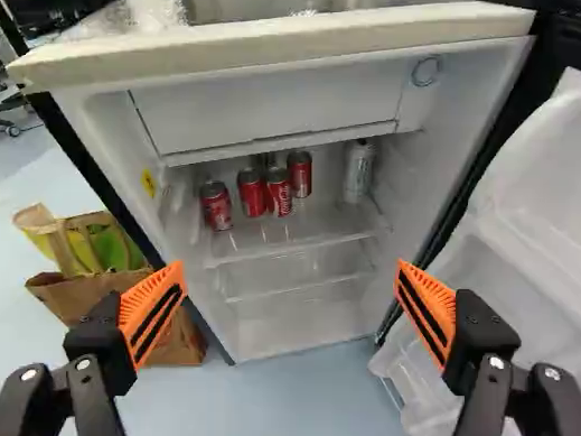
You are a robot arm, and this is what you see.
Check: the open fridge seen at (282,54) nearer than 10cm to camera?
No.
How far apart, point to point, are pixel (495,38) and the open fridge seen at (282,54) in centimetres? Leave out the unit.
19.5
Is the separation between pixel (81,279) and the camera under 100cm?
Yes.
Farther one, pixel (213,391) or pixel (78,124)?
pixel (213,391)
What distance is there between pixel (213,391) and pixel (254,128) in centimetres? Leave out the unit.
69.7
